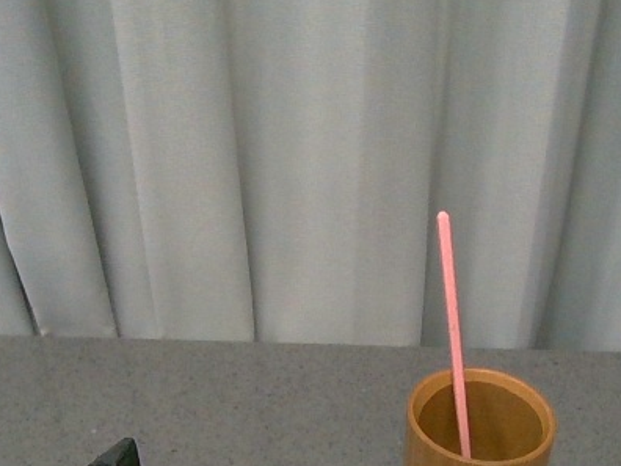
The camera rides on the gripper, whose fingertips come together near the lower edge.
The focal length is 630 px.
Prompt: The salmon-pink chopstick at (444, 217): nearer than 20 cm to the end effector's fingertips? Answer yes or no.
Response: No

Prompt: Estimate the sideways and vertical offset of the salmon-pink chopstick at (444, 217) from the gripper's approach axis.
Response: 5.4 cm right, 6.2 cm down

